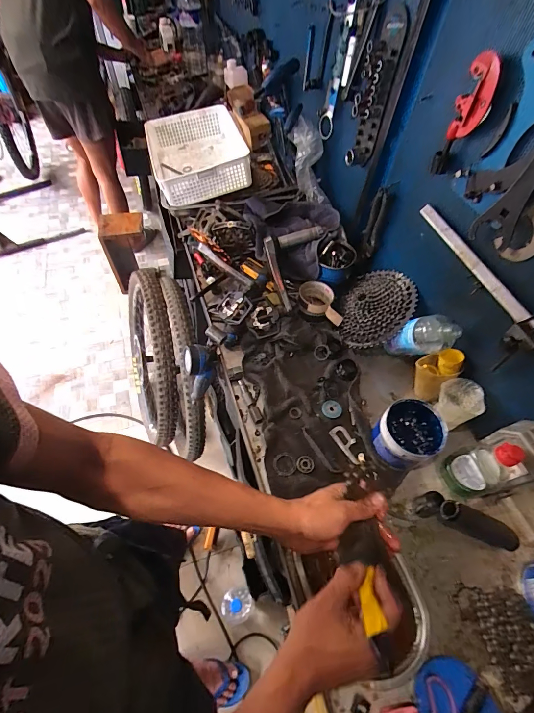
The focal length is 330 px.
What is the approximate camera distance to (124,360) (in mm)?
1660

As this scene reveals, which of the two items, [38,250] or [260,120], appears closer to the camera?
[260,120]

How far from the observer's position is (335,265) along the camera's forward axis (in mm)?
787

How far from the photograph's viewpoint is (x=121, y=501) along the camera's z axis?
370 millimetres

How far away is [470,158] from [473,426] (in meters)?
0.462

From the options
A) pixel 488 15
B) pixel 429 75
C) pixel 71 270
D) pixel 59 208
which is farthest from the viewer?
pixel 59 208

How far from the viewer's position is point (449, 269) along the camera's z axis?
60.5 centimetres

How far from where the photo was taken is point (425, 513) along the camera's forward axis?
22.03 inches

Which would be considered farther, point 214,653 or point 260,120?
point 260,120

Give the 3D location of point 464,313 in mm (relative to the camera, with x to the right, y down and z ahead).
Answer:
(347, -75, 588)

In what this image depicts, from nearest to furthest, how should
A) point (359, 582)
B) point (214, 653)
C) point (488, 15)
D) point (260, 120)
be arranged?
point (359, 582) → point (488, 15) → point (214, 653) → point (260, 120)

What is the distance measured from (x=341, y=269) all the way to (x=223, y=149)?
0.595 meters

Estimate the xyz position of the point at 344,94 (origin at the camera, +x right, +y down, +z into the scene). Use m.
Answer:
(0.169, -0.571, 0.730)

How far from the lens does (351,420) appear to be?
64.6 cm

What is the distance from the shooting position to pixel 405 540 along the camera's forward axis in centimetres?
54.2

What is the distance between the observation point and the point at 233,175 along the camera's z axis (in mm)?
847

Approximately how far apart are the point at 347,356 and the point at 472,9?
0.553 metres

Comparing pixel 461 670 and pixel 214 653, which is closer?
pixel 461 670

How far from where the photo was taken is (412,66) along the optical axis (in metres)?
0.573

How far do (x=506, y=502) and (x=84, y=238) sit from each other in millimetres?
2451

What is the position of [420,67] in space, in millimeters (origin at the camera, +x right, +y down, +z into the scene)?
(257, -482, 559)

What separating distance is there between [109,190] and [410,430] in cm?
223.8

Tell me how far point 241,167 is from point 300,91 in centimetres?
30.3
